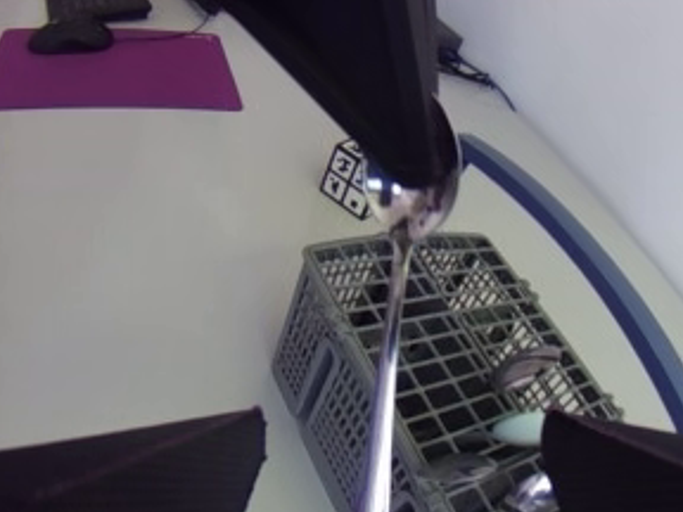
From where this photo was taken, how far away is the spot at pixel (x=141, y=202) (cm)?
47.8 centimeters
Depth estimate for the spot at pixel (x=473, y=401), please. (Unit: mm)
268 millimeters
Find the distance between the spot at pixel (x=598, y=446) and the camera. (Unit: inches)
3.0 inches
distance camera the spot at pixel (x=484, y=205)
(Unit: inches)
26.1 inches
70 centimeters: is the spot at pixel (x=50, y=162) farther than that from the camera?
no
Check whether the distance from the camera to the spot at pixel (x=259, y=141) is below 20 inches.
no
